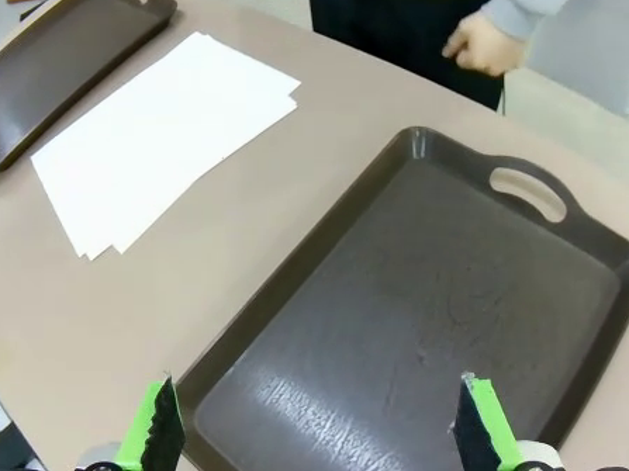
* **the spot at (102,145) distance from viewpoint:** 61.7 centimeters
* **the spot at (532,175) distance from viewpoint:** 46.6 centimeters
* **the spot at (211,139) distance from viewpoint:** 58.8 centimeters
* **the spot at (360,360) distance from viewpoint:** 43.1 centimeters
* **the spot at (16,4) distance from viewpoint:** 278.0 centimeters
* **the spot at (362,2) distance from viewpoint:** 73.7 centimeters
